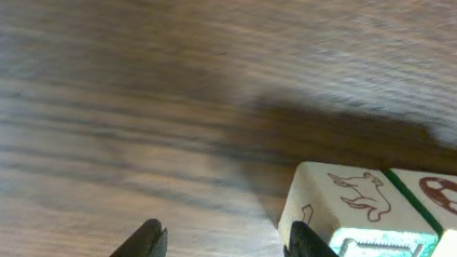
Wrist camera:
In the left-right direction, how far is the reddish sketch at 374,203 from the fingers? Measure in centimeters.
right by 4 centimetres

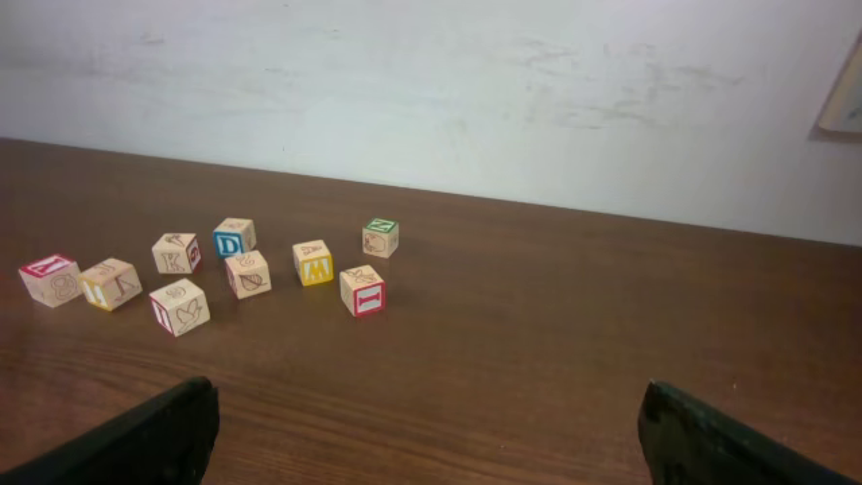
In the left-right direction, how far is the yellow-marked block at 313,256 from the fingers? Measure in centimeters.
left by 11 centimetres

